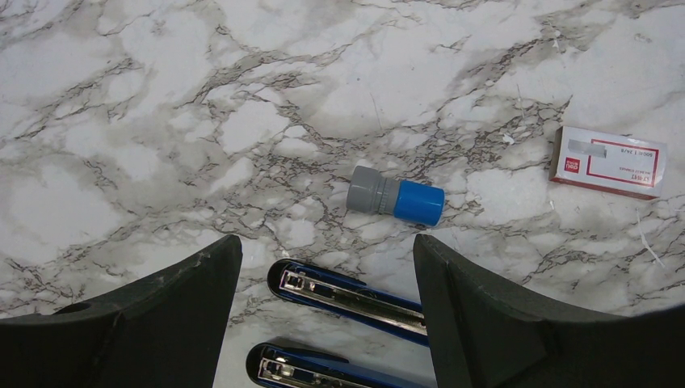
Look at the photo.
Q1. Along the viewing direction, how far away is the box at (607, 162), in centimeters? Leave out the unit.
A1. 24.1

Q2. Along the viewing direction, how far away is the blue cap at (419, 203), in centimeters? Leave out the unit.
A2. 23.8

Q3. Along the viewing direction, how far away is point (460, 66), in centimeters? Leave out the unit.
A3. 27.5

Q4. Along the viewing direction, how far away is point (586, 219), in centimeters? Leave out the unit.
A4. 24.6

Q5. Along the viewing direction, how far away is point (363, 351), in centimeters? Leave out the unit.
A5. 24.9

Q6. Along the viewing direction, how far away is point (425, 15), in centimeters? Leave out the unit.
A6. 28.5

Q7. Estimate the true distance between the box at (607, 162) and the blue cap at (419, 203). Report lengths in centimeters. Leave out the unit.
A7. 13.5

